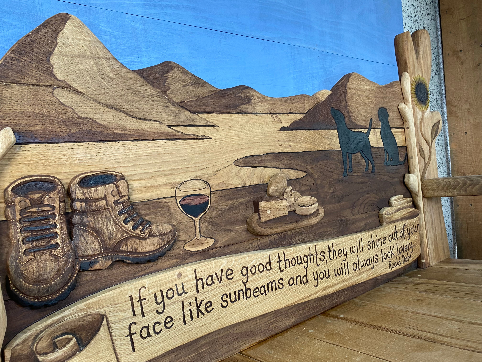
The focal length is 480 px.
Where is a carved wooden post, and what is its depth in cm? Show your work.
Position in the image: (423, 134)
Edge pixels: (408, 32), (437, 261)
Size in the image = sqrt((437 - 408)^2 + (261 - 32)^2) = 231 px
Physical size: about 75.0 cm
Distance from the camera = focal length * physical size / size in the image = 480 * 75.0 / 231 = 155.8 cm
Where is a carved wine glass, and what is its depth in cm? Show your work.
Position in the image: (195, 209)
Edge pixels: (192, 180), (199, 249)
Size in the image = sqrt((199 - 192)^2 + (249 - 180)^2) = 69 px
Physical size: about 14.2 cm
Distance from the camera = focal length * physical size / size in the image = 480 * 14.2 / 69 = 98.8 cm
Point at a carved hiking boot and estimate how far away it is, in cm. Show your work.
Position in the image: (38, 242)
Edge pixels: (34, 176), (43, 304)
Size in the image = sqrt((43 - 34)^2 + (304 - 176)^2) = 128 px
Physical size: about 21.6 cm
Distance from the camera = focal length * physical size / size in the image = 480 * 21.6 / 128 = 81.0 cm
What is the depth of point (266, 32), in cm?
117.6
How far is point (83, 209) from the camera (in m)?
0.850
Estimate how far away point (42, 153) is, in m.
0.828
